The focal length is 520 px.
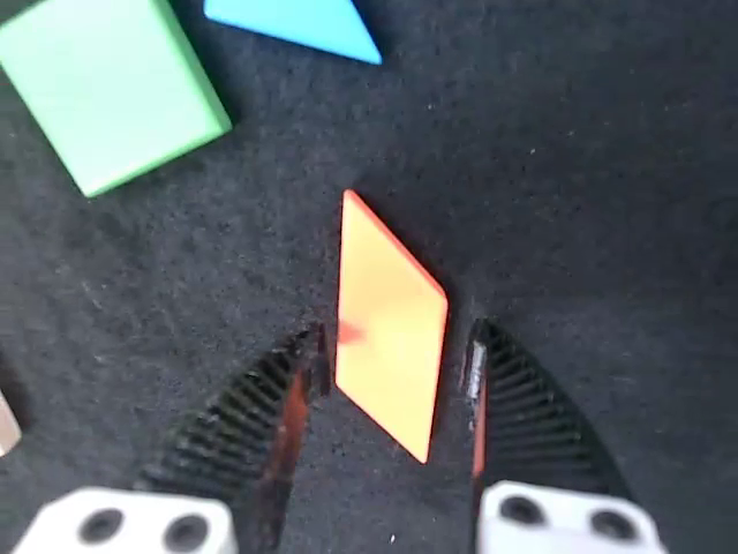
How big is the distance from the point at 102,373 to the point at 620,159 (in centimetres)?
14.0

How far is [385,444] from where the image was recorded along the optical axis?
148mm

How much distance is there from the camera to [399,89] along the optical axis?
0.111 metres

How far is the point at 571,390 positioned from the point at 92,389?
0.424ft

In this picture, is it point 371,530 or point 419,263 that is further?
point 371,530

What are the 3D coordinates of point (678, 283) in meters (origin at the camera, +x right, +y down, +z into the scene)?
(0.075, 0.003, 0.125)

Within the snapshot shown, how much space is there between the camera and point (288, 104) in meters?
0.114

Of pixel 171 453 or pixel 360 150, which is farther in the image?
pixel 360 150

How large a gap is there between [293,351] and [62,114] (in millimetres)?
69

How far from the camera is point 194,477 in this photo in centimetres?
8.4

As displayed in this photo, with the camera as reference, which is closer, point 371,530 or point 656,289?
point 656,289

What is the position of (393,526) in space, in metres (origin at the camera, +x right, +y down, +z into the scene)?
(0.009, 0.078, 0.160)

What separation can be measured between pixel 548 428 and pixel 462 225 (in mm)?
49

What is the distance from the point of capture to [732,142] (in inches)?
4.41

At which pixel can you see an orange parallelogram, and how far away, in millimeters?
[388,289], 125 millimeters

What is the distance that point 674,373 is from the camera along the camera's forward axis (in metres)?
0.134

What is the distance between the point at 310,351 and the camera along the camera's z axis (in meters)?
0.117

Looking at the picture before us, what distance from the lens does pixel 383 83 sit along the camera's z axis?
11.1cm
